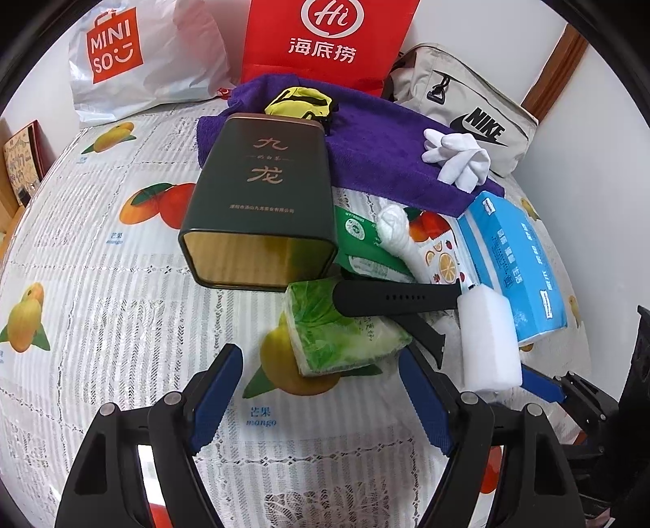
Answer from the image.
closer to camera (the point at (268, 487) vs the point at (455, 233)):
the point at (268, 487)
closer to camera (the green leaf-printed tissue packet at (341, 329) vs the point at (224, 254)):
the point at (224, 254)
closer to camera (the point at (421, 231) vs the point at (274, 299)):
the point at (274, 299)
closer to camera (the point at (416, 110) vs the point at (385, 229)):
the point at (385, 229)
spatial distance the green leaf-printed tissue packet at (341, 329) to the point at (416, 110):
0.405 metres
